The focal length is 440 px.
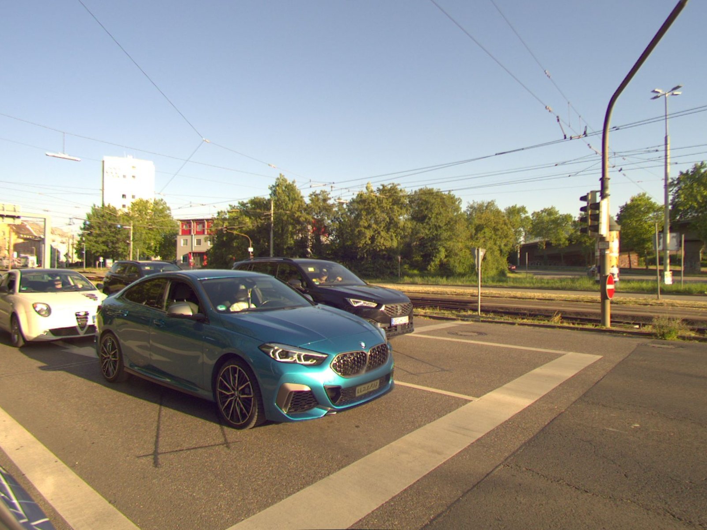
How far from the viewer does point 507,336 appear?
31.0ft

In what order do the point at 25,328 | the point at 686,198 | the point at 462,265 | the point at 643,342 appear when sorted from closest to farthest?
the point at 25,328 → the point at 643,342 → the point at 462,265 → the point at 686,198

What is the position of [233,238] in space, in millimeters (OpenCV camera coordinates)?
(-18209, -3973, 67254)

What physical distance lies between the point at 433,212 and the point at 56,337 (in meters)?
45.4

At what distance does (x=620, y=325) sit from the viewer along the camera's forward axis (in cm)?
1178

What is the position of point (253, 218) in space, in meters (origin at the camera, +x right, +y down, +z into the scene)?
(-15.91, -7.15, 70.30)

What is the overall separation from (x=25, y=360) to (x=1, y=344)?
2.05 metres

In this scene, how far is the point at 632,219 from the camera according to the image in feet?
250

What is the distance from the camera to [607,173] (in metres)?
10.9

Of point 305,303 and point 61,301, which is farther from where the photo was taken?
point 61,301

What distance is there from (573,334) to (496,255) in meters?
50.7

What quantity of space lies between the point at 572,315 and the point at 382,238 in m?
35.6

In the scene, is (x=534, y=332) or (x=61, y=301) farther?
(x=534, y=332)

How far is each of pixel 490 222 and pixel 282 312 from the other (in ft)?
205

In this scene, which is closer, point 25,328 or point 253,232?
point 25,328

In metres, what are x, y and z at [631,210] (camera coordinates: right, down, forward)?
(49.29, -9.31, 78.08)

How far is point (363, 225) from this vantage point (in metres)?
51.0

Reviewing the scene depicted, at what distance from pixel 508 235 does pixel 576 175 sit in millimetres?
44827

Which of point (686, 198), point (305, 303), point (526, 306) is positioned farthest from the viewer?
point (686, 198)

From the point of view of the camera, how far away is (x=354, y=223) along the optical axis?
59.7 meters

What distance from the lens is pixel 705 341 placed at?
9083mm

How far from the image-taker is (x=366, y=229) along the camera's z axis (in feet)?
181

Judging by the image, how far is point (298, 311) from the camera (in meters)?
4.63
